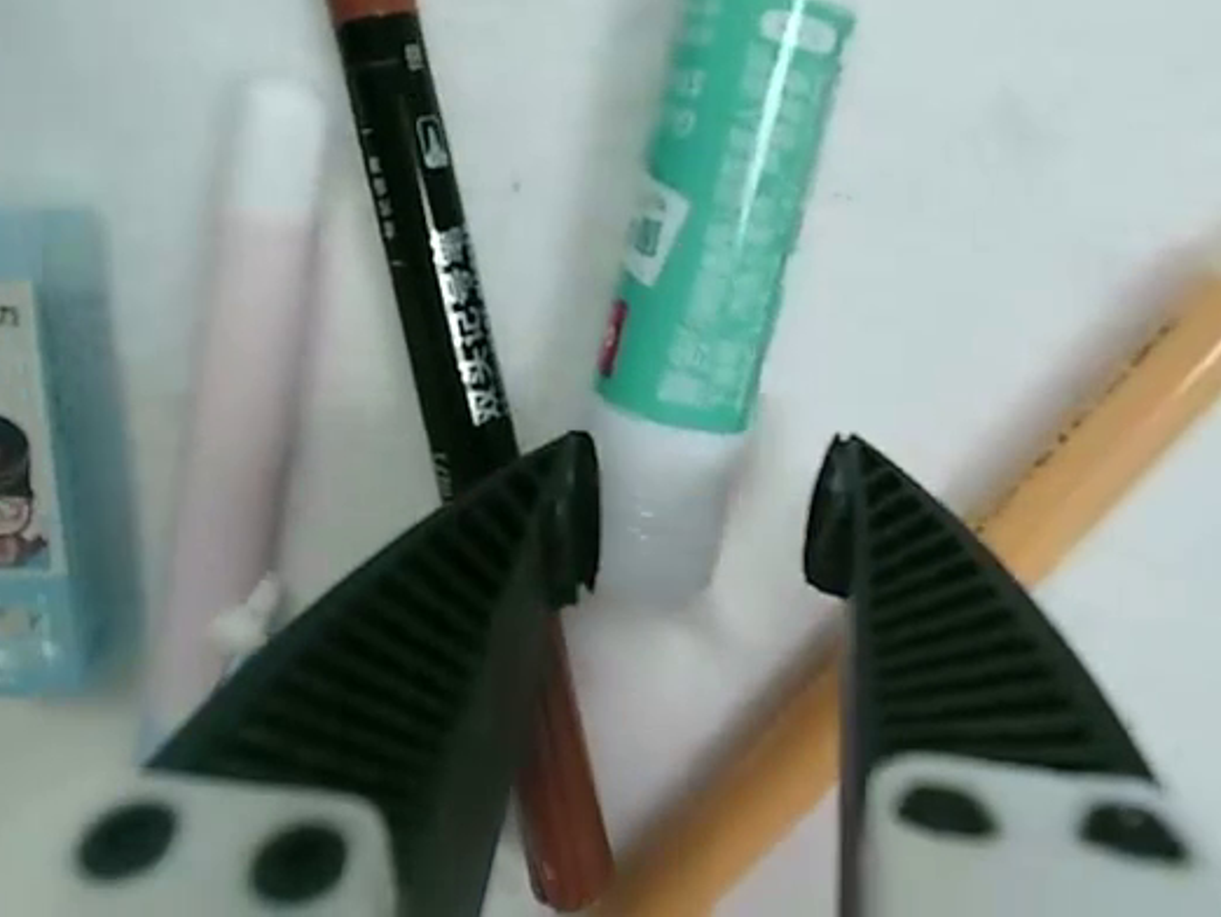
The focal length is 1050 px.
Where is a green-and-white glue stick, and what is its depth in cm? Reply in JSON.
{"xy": [723, 260], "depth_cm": 12.6}
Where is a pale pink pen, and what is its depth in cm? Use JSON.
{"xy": [244, 382], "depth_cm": 13.4}
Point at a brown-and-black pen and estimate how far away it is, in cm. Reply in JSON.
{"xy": [417, 309], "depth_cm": 13.3}
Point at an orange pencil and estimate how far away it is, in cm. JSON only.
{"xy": [1063, 499], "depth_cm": 13.7}
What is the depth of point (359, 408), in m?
0.140
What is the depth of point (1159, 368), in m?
0.135
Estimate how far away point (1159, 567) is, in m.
0.145
